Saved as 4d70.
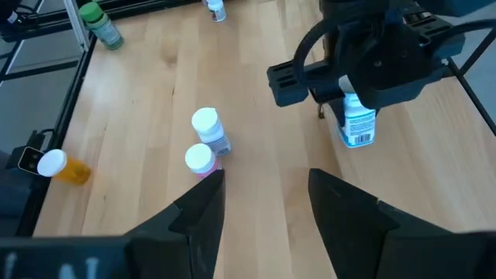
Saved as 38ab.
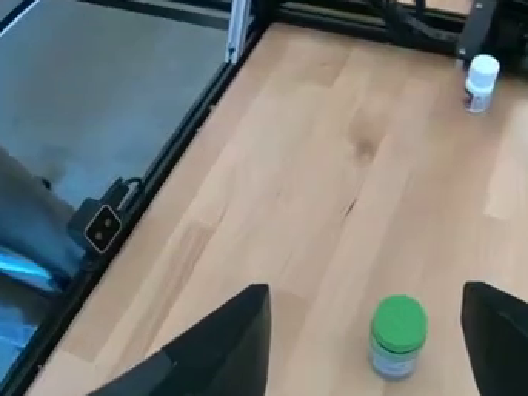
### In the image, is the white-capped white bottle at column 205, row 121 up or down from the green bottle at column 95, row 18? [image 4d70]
down

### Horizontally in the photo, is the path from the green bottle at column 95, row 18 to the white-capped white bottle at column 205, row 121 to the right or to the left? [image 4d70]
right

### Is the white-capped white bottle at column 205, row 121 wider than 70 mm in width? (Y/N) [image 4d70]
N.

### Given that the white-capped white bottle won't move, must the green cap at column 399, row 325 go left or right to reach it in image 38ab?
right

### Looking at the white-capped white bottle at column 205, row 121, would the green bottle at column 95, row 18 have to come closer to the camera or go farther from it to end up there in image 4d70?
closer

